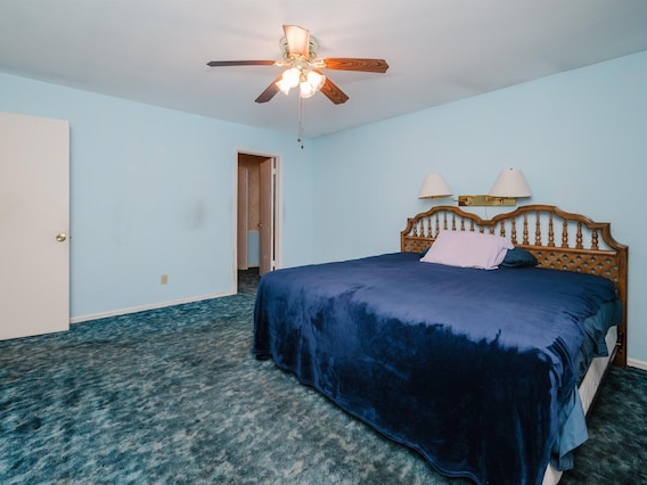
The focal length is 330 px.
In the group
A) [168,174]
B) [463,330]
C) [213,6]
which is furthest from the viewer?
[168,174]

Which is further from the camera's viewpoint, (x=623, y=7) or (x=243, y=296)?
(x=243, y=296)

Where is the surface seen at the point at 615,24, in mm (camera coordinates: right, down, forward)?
(1902, -1422, 2190)

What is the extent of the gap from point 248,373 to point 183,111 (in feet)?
10.8

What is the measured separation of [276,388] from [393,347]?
0.93m

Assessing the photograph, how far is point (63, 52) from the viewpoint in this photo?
99.7 inches

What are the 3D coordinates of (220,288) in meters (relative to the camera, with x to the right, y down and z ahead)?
(-1.43, 0.64, 4.48)

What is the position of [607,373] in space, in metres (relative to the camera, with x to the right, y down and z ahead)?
(2.05, 0.95, 2.42)

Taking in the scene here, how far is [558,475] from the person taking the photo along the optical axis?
4.29 feet

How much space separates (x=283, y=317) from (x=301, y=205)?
325 centimetres

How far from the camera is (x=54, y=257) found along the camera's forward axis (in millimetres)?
3038

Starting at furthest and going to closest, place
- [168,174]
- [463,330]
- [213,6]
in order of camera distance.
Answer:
1. [168,174]
2. [213,6]
3. [463,330]

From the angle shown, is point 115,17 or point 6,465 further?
point 115,17

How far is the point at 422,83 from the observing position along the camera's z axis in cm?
314

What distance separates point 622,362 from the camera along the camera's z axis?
2584 mm

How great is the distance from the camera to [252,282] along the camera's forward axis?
18.0 feet

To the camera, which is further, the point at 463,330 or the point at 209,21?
the point at 209,21

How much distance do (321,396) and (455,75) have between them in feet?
9.46

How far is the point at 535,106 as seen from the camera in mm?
3054

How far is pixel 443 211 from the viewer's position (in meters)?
3.74

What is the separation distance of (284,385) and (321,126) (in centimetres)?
362

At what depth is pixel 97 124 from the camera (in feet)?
11.2

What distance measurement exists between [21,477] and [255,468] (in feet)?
3.21
